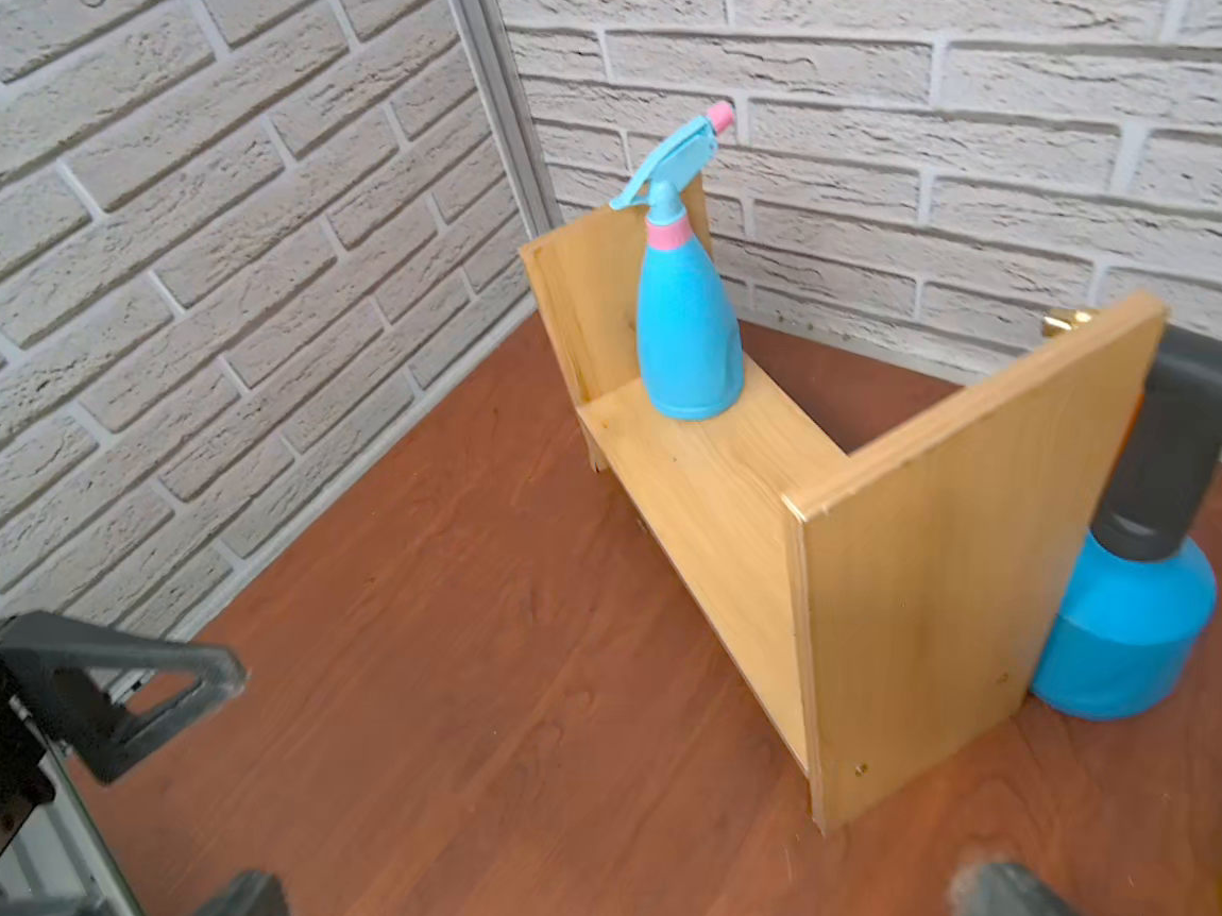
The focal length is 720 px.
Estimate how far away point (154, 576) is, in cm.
70.1
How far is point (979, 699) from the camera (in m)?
0.41
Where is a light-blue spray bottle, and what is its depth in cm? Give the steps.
Location: (693, 365)
Edges: (671, 134), (683, 418)
Apparent size = sqrt((683 - 671)^2 + (418 - 134)^2) = 284 px
Physical size: about 19.7 cm
Distance from the camera = focal length * physical size / apparent size = 720 * 19.7 / 284 = 49.9 cm
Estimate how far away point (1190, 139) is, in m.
0.45
